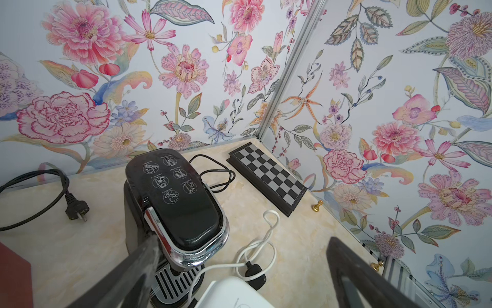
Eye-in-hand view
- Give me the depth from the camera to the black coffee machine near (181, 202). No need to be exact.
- The black coffee machine near (181, 202) is at a depth of 25 centimetres.
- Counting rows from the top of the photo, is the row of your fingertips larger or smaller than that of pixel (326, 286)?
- The row number is smaller for the fingertips.
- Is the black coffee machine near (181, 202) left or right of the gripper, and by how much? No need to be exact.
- Centering the tool tip on the black coffee machine near (181, 202) calls for a sideways translation of 9 centimetres to the left.
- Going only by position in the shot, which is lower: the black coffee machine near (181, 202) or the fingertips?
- The fingertips are lower in the shot.
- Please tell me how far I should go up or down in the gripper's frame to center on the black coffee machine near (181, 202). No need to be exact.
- The TCP, moving up or down in the tool frame to center on the black coffee machine near (181, 202), needs to go 9 centimetres down.
